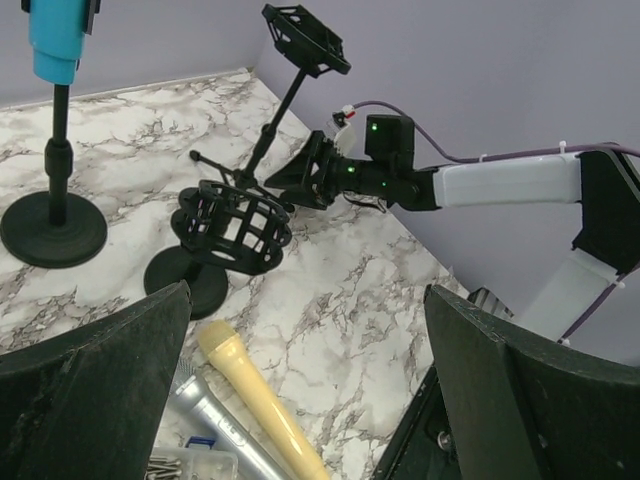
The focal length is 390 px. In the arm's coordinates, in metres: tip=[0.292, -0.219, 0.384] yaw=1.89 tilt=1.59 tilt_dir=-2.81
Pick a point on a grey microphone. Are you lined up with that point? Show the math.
Grey microphone: at (192, 399)
Where the gripper would land if lowered vertically: (142, 473)
Error right in the image ≈ 0.026 m
Error up in the image ≈ 0.066 m
Image right, in the arm's axes = (cos(yaw), sin(yaw)) = (cos(1.89), sin(1.89)) = (-0.314, 0.949)
Image up, in the arm's axes = (-sin(yaw), cos(yaw)) = (-0.949, -0.314)
Move = error right * image right + error up * image up = 0.026 * (-0.314, 0.949) + 0.066 * (-0.949, -0.314) = (-0.071, 0.004) m
Target = tip + move = (0.292, -0.219) + (-0.071, 0.004) = (0.221, -0.215) m
Length of the move = sqrt((-0.071)^2 + 0.004^2) = 0.071 m
Lined up (within 0.02 m)? 0.071 >= 0.02, so no
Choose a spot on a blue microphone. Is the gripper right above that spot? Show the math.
Blue microphone: at (61, 24)
Where the gripper would land if lowered vertically: (142, 473)
Error right in the image ≈ -0.161 m
Error up in the image ≈ 0.198 m
Image right, in the arm's axes = (cos(yaw), sin(yaw)) = (cos(1.89), sin(1.89)) = (-0.314, 0.949)
Image up, in the arm's axes = (-sin(yaw), cos(yaw)) = (-0.949, -0.314)
Move = error right * image right + error up * image up = -0.161 * (-0.314, 0.949) + 0.198 * (-0.949, -0.314) = (-0.137, -0.215) m
Target = tip + move = (0.292, -0.219) + (-0.137, -0.215) = (0.155, -0.434) m
Length of the move = sqrt((-0.137)^2 + (-0.215)^2) = 0.255 m
Lined up (within 0.02 m)? 0.255 >= 0.02, so no
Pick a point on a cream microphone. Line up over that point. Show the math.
Cream microphone: at (221, 344)
Where the gripper would land if lowered vertically: (142, 473)
Error right in the image ≈ 0.044 m
Error up in the image ≈ 0.131 m
Image right, in the arm's axes = (cos(yaw), sin(yaw)) = (cos(1.89), sin(1.89)) = (-0.314, 0.949)
Image up, in the arm's axes = (-sin(yaw), cos(yaw)) = (-0.949, -0.314)
Move = error right * image right + error up * image up = 0.044 * (-0.314, 0.949) + 0.131 * (-0.949, -0.314) = (-0.138, 0.001) m
Target = tip + move = (0.292, -0.219) + (-0.138, 0.001) = (0.154, -0.218) m
Length of the move = sqrt((-0.138)^2 + 0.001^2) = 0.138 m
Already lined up (within 0.02 m)? 0.138 >= 0.02, so no
